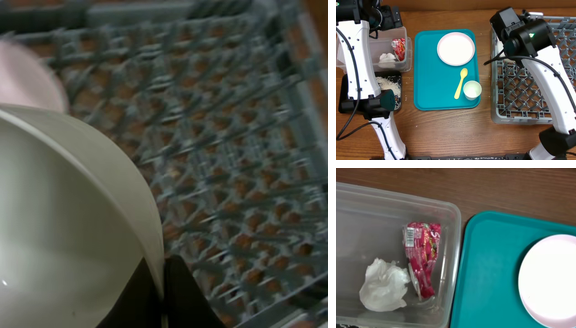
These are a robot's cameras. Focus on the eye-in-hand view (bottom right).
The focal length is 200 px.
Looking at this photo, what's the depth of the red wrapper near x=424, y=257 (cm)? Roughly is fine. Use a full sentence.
The red wrapper near x=424, y=257 appears at a camera distance of 36 cm.

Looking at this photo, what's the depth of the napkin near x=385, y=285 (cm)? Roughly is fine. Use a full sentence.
The napkin near x=385, y=285 appears at a camera distance of 32 cm.

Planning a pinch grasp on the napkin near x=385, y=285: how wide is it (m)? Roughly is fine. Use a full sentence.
The napkin near x=385, y=285 has a width of 0.07 m.

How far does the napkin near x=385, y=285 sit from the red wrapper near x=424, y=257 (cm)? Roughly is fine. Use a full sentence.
The Euclidean distance from the red wrapper near x=424, y=257 to the napkin near x=385, y=285 measures 9 cm.

